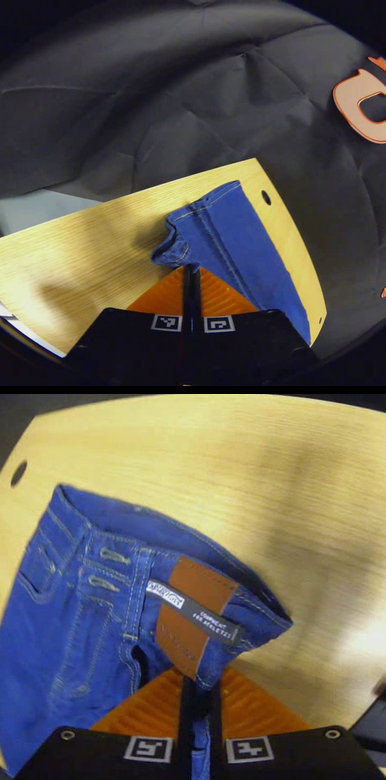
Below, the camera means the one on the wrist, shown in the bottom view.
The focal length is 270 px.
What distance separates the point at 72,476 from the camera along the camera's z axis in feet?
0.821

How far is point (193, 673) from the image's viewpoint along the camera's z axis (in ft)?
0.397

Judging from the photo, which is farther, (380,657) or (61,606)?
(61,606)

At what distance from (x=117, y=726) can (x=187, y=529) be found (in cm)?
13.9

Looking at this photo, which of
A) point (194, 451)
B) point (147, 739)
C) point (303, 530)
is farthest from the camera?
point (194, 451)

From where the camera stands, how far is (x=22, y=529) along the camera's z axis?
0.290 meters

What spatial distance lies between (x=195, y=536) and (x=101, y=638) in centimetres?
10.3

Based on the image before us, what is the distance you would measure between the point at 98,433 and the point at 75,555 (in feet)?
0.563

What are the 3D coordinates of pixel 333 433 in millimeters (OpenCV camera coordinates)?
(97, -115, 133)

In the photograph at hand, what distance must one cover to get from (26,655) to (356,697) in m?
0.303

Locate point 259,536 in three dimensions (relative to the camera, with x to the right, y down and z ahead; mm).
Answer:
(40, -34, 154)

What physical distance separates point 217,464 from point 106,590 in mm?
126

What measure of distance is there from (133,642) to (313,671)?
4.23 inches

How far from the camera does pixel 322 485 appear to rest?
0.138m

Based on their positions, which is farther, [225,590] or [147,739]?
[225,590]

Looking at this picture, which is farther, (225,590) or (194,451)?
(194,451)

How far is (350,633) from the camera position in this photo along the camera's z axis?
126mm

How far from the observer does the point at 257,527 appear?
0.507ft

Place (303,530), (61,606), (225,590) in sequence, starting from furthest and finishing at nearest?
(61,606)
(303,530)
(225,590)

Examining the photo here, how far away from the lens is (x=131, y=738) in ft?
0.237

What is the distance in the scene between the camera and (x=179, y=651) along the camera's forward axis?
12.5 centimetres

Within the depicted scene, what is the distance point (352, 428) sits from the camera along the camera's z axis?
0.126 metres

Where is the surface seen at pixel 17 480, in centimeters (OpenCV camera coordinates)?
(-29.3, -18.7, 33.3)
